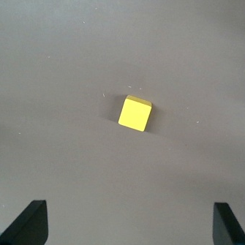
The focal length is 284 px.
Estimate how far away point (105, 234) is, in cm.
61.4
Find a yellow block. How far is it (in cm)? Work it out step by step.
Pixel: (134, 113)
Endpoints: (130, 128), (139, 99)
Apparent span = sqrt((139 - 130)^2 + (128 - 99)^2) = 30 px
Physical span ≈ 5.6 cm
Distance = focal length * physical span / apparent span = 284 * 5.6 / 30 = 53.0 cm
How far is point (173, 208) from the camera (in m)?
0.597
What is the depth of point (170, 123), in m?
0.566
